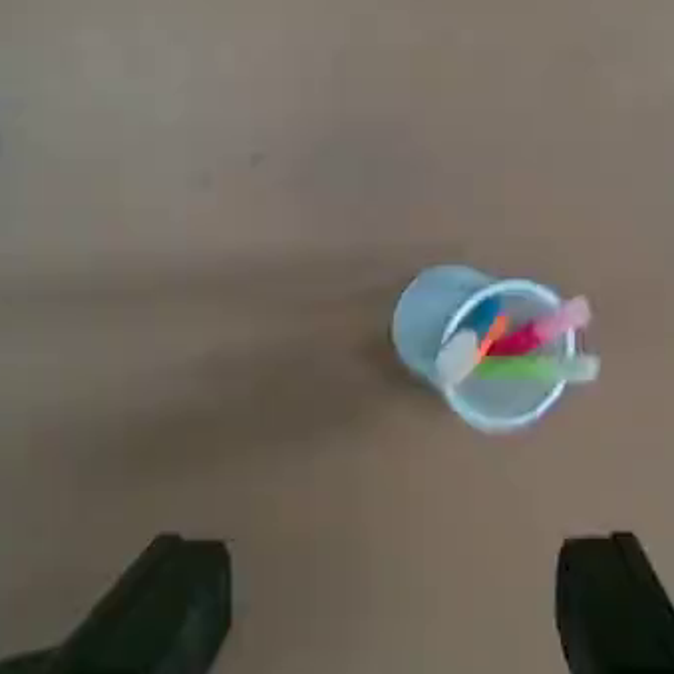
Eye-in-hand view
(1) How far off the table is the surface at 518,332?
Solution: 6.4 centimetres
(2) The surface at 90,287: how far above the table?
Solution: 0.0 centimetres
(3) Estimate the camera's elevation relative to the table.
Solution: 49.1 centimetres
